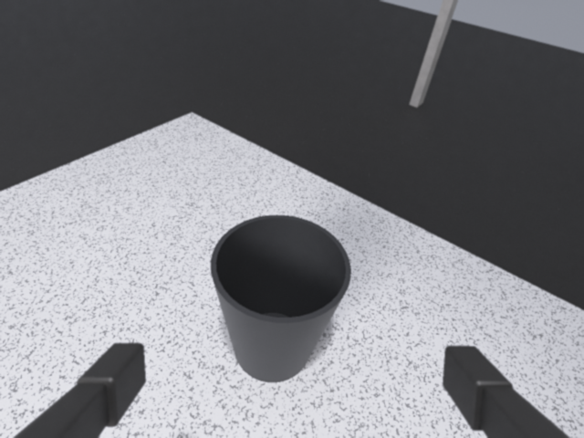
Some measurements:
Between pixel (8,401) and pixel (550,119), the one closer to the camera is pixel (8,401).
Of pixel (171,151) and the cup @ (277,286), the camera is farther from pixel (171,151).
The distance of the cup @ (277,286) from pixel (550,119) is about 2694 millimeters.
